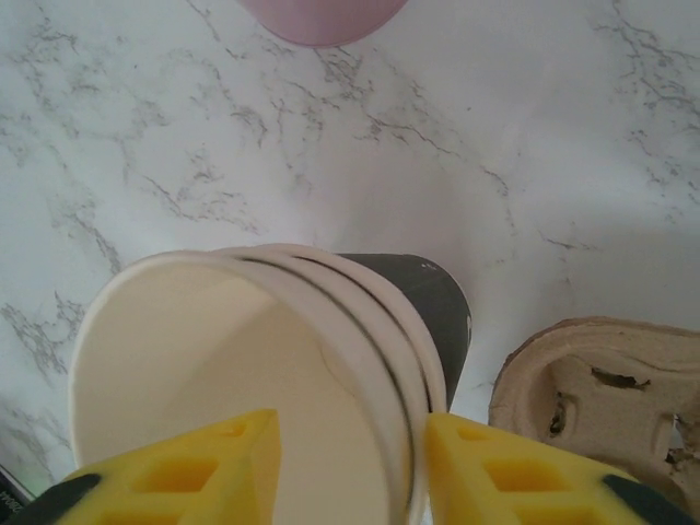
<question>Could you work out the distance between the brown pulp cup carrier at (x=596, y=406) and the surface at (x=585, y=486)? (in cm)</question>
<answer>15.1 centimetres.</answer>
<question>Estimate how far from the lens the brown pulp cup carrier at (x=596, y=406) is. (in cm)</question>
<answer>18.8 centimetres.</answer>
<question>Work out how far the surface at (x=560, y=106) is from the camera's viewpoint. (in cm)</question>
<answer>19.1 centimetres.</answer>
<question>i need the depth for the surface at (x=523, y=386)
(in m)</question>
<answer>0.157 metres.</answer>
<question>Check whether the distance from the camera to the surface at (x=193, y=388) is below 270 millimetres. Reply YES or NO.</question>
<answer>YES.</answer>
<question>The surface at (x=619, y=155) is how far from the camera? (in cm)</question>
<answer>18.6 centimetres.</answer>
